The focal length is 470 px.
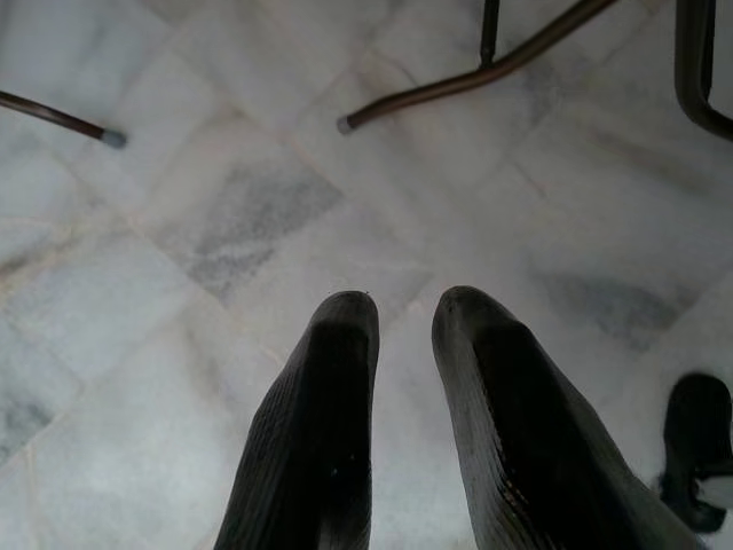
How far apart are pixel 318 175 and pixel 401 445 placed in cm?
40.9

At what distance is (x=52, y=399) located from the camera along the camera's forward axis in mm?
707

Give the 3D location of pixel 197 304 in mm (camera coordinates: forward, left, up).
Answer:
(700, 261, -42)

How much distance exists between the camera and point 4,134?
2.662 ft

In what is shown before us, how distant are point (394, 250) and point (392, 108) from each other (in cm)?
19.6

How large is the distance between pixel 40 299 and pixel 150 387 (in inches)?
9.35

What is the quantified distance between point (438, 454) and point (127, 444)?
45.5 centimetres

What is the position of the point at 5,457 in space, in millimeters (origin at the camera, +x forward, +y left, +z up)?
(704, 556, -275)

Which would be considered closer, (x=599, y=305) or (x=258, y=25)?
(x=599, y=305)

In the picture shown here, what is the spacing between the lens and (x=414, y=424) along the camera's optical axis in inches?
25.14

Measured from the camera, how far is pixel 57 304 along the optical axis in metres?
0.727

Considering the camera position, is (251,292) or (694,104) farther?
(251,292)

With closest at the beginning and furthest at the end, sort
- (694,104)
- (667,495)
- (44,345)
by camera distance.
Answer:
(694,104) < (667,495) < (44,345)

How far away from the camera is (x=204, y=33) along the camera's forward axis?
0.815 m

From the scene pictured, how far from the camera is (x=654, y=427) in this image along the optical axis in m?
0.611

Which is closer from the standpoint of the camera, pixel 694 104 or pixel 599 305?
pixel 694 104

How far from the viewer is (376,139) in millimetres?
709

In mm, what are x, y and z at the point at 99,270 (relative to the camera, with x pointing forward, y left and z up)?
(728, 428, 9)

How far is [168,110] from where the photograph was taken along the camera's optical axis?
0.786 metres

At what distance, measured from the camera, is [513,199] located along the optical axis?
2.190 feet

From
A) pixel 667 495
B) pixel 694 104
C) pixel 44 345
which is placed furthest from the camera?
pixel 44 345

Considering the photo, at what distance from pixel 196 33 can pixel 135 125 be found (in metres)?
0.198

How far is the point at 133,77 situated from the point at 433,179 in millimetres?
564
